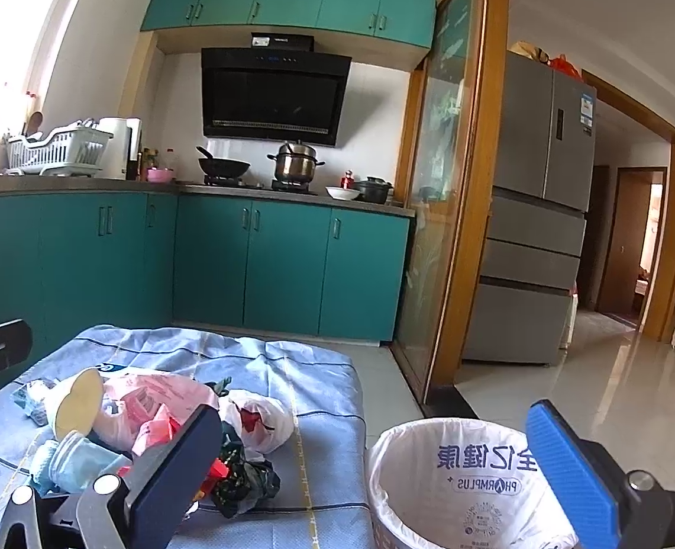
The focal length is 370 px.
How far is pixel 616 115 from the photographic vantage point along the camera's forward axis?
280.6 cm

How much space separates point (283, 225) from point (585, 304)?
166.38 inches

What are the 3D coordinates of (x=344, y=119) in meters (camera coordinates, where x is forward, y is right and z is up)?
(2.301, 0.025, 1.039)

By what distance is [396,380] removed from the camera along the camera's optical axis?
1.652m

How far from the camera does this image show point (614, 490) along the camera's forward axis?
5.4 centimetres

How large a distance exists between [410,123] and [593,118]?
1.186m

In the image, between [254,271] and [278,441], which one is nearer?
[278,441]

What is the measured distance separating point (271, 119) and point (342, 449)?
2.168 meters

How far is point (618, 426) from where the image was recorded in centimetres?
128.5

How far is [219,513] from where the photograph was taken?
25.8cm

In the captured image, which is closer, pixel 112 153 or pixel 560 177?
pixel 112 153

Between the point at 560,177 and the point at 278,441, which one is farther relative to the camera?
the point at 560,177

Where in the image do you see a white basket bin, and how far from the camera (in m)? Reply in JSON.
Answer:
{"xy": [464, 516], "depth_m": 0.443}

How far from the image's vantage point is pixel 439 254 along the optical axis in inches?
59.24

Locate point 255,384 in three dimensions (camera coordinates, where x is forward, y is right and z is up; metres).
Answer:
(0.514, -0.124, -0.159)

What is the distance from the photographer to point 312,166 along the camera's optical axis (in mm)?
2073

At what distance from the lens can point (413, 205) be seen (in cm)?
200.9

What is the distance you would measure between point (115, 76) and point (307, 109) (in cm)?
124.1
